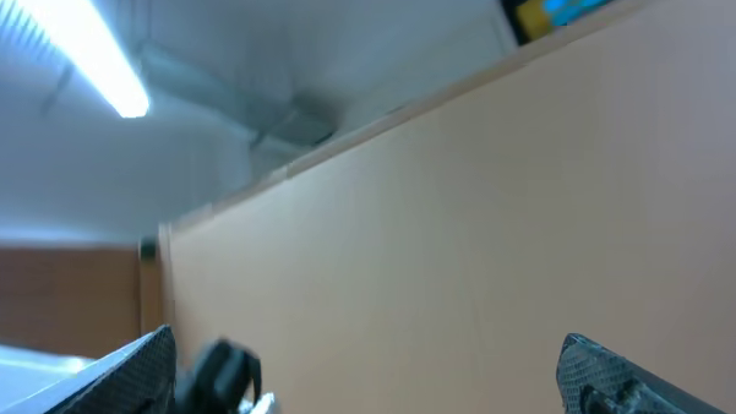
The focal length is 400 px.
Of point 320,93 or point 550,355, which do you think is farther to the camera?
point 320,93

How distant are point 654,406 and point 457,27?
2.96m

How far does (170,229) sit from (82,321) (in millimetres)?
323

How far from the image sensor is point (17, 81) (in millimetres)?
2039

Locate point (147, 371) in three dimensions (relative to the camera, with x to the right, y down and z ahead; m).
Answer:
(-0.046, 0.035, 0.083)

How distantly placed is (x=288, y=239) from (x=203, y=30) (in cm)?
197.4

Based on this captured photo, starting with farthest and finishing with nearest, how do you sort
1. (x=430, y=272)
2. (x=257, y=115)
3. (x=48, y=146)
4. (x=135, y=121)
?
(x=257, y=115) → (x=135, y=121) → (x=48, y=146) → (x=430, y=272)

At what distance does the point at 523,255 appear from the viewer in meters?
0.63

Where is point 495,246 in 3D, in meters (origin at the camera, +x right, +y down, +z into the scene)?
(0.210, 0.066, 0.655)

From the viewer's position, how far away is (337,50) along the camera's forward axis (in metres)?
2.67

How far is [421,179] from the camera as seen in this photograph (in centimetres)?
73.9

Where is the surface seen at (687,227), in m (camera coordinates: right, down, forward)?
(0.425, 0.027, 0.523)

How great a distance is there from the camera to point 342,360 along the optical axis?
785 mm

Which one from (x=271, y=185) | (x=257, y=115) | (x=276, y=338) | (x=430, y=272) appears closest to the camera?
(x=430, y=272)

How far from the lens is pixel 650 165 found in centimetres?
55.3

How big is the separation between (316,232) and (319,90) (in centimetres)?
220.6

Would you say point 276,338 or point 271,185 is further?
point 271,185

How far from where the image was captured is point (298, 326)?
33.74 inches

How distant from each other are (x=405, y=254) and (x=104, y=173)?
2.35 metres

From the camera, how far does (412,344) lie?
71.1cm

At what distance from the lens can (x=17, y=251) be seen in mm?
1024

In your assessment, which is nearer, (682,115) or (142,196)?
(682,115)

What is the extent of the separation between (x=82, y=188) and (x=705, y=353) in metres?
2.78
